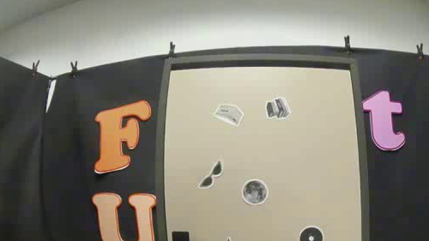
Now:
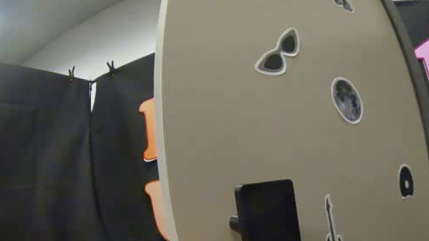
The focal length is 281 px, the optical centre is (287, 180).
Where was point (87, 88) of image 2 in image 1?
[47, 86]
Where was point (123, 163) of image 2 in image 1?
[71, 170]
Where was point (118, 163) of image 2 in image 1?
[66, 169]
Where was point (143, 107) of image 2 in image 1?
[100, 117]
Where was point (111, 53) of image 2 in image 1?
[76, 52]
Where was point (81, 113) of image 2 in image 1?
[37, 112]
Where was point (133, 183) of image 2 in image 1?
[81, 191]
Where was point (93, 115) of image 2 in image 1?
[47, 116]
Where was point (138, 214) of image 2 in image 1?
[83, 223]
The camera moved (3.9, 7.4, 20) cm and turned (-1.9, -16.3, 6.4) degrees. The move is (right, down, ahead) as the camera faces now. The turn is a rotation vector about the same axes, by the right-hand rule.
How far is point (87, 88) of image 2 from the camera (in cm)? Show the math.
Match in image 1: (47, 86)
Lens distortion: too large to triangulate
Depth by eye ≈ 105.7 cm
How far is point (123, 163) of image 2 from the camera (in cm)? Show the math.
Match in image 1: (71, 170)
Lens distortion: too large to triangulate
Depth by eye ≈ 100.4 cm
